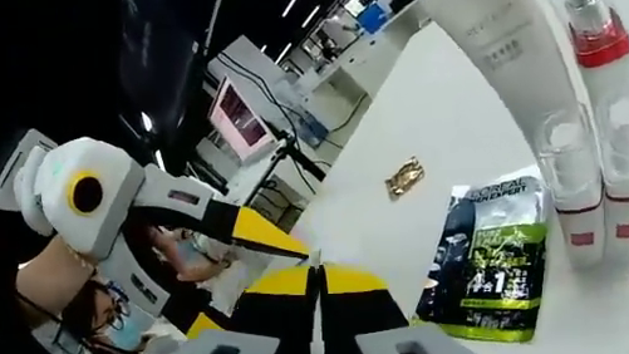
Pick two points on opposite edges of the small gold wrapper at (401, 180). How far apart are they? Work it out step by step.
True span ≈ 6.9 cm
Endpoints: (388, 194), (421, 163)
Span in the image = √((421 - 388)² + (194 - 163)²) = 45 px
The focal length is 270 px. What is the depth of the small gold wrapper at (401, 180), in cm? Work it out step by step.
Depth = focal length · true span / span in the image = 270 · 6.9 / 45 = 41.4 cm
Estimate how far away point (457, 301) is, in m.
0.169
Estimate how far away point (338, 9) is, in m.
5.373
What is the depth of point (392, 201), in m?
0.369
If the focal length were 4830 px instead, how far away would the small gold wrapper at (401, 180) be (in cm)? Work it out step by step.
Depth = focal length · true span / span in the image = 4830 · 6.9 / 45 = 740.6 cm
